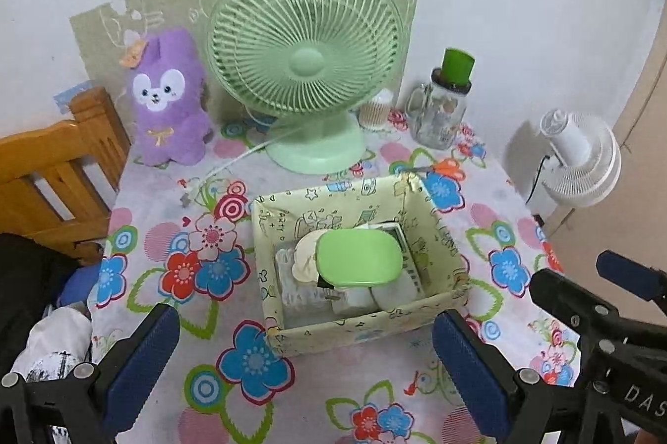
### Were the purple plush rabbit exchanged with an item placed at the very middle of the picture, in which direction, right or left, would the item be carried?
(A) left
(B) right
A

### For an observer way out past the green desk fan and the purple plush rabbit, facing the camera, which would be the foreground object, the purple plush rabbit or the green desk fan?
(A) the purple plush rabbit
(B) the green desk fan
A

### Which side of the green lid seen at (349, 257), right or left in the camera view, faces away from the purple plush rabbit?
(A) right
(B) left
A

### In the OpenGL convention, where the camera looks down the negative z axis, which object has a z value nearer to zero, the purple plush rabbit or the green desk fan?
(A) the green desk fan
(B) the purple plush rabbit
A

